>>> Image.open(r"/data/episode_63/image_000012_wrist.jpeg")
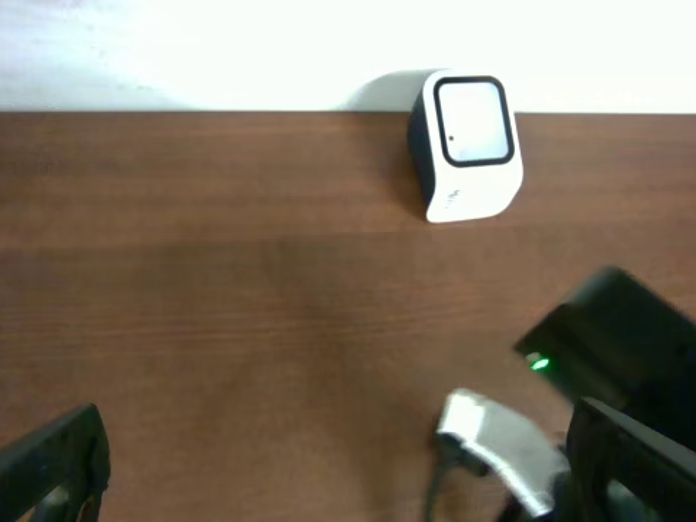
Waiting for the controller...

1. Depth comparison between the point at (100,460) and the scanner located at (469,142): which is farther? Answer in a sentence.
Comparing the scanner located at (469,142) and the point at (100,460), the more distant object is the scanner located at (469,142).
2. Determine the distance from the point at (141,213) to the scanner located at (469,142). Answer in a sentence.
As the crow flies, the point at (141,213) to the scanner located at (469,142) is 31.4 cm.
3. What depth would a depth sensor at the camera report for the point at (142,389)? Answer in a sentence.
The distance between the lens and the point at (142,389) is 37.2 cm.
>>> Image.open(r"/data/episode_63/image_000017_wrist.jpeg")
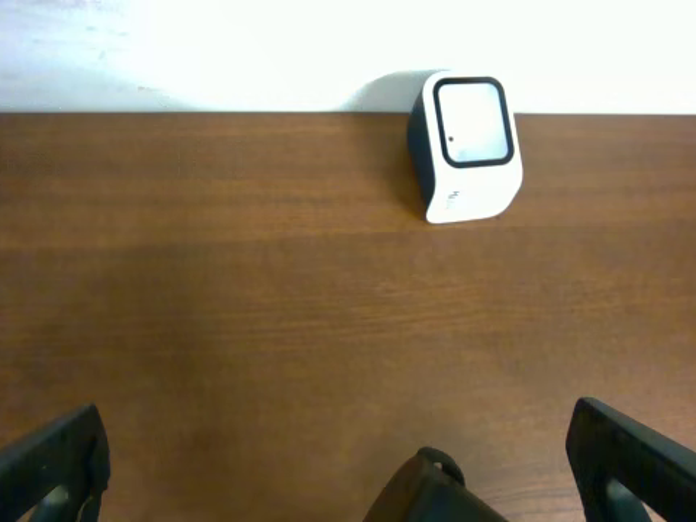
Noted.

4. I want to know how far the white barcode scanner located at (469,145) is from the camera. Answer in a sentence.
From the lens, the white barcode scanner located at (469,145) is about 44.4 cm away.
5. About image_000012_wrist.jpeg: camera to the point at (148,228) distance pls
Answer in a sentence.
The distance from the camera to the point at (148,228) is 43.0 cm.
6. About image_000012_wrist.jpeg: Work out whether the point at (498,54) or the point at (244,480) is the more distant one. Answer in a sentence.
Comparing how far the point at (498,54) and the point at (244,480) are from the camera, the farther is the point at (498,54).
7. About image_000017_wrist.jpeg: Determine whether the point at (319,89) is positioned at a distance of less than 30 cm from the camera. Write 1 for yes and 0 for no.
0
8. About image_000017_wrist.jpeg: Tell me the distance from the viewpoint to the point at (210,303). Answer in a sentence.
Looking through the camera, the point at (210,303) is about 41.1 cm away.
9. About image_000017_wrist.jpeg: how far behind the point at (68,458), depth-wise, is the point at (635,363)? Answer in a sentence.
Seen from the camera, the point at (635,363) lies further off than the point at (68,458) by about 37.4 cm.
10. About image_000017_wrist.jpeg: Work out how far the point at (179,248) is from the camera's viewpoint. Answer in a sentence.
Measured from the camera, the point at (179,248) is 42.7 cm away.
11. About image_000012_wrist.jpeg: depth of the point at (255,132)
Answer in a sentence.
By my estimate, the point at (255,132) is 49.5 cm from the camera.
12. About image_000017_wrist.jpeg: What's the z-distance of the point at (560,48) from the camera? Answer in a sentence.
The camera is separated from the point at (560,48) by 48.4 cm.
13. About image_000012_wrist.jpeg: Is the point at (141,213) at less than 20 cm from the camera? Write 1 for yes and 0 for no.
0
